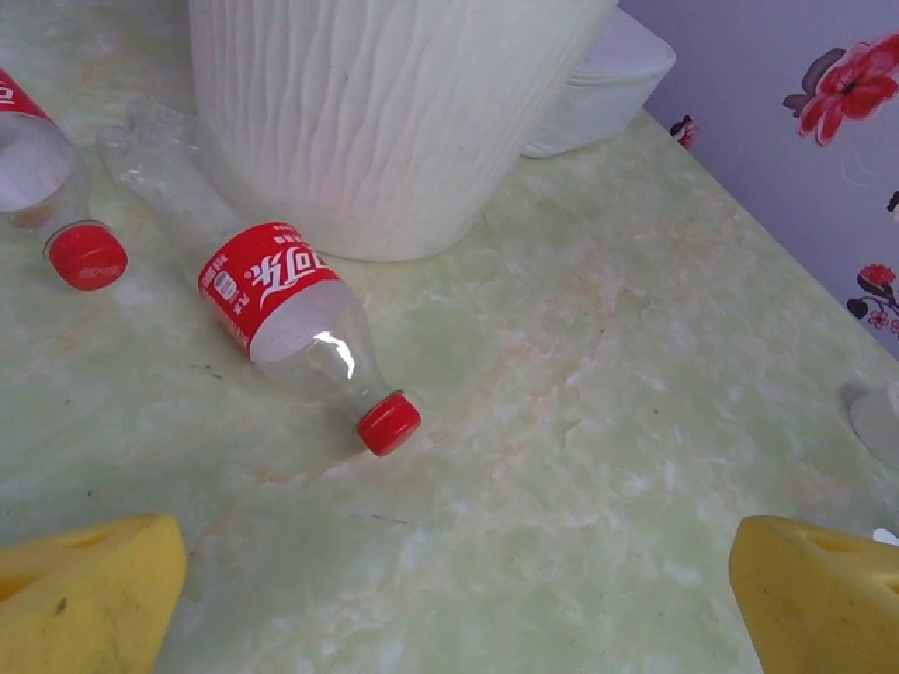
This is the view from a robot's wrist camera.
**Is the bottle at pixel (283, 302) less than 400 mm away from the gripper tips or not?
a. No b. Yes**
b

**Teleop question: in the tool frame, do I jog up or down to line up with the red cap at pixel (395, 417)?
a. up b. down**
b

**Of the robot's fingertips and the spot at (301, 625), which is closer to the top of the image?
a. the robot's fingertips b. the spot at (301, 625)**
a

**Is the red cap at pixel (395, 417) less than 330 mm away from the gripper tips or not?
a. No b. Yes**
b

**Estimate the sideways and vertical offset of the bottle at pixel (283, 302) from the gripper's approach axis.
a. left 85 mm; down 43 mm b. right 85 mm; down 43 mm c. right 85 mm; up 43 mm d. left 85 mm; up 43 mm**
a

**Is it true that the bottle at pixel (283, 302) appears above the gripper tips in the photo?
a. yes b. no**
a

